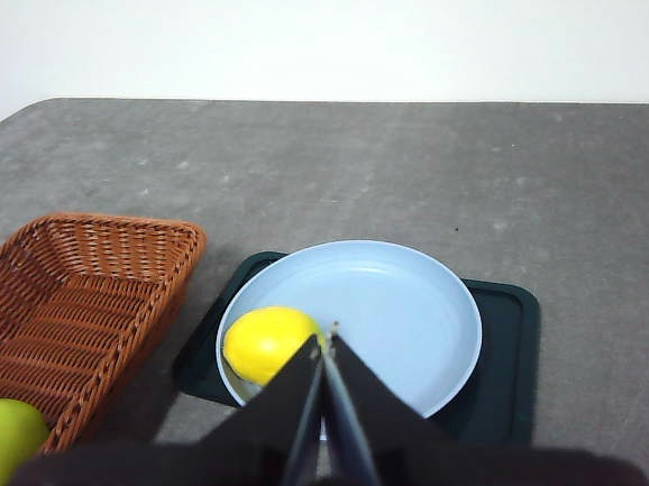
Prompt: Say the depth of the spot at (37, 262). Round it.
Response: From the lens, the spot at (37, 262) is about 49 cm away.

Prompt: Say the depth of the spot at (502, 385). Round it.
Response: From the lens, the spot at (502, 385) is about 35 cm away.

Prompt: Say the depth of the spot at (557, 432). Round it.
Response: From the lens, the spot at (557, 432) is about 33 cm away.

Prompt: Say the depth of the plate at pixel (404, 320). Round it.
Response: From the lens, the plate at pixel (404, 320) is about 40 cm away.

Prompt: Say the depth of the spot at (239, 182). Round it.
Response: From the lens, the spot at (239, 182) is about 63 cm away.

